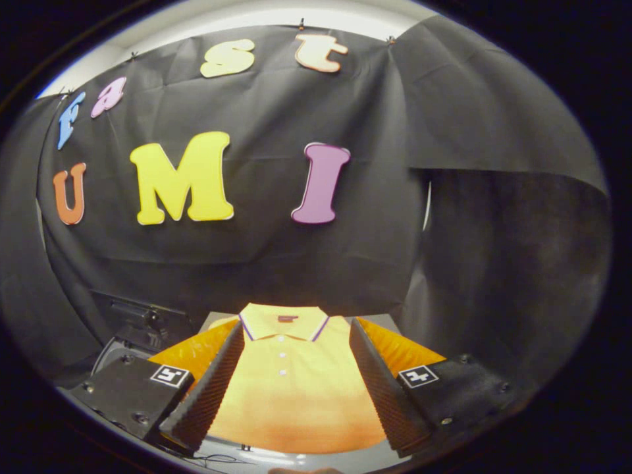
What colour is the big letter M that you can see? The letter M is yellow.
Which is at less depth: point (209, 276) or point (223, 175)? Point (223, 175).
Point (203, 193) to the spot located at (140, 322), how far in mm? 446 mm.
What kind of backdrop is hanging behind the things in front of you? A dark cloth curtain.
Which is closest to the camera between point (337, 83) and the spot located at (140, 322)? The spot located at (140, 322).
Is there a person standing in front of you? No, nobody is there.
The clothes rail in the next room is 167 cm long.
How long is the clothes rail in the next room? 167 cm
